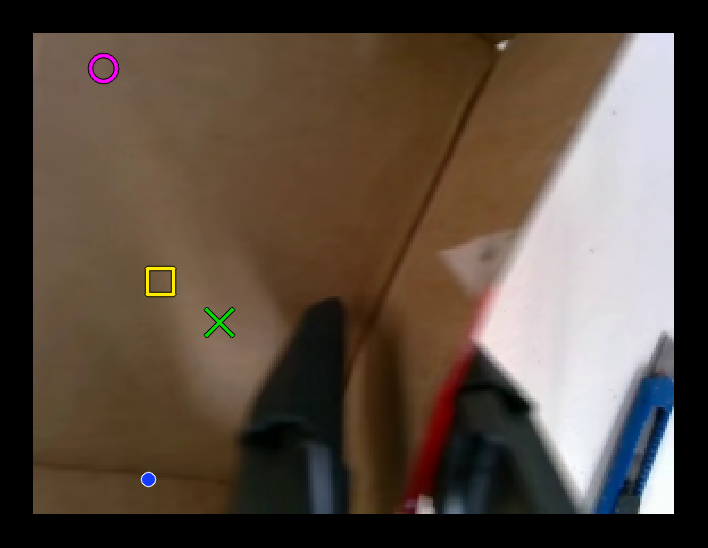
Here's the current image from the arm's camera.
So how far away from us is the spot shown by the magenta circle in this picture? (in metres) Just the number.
0.093
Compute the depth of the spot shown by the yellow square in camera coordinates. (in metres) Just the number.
0.104
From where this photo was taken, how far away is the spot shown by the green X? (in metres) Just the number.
0.108
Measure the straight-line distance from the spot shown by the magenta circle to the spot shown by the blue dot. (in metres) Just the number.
0.105
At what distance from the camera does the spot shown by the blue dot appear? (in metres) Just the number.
0.106
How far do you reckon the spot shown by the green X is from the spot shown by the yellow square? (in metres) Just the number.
0.019
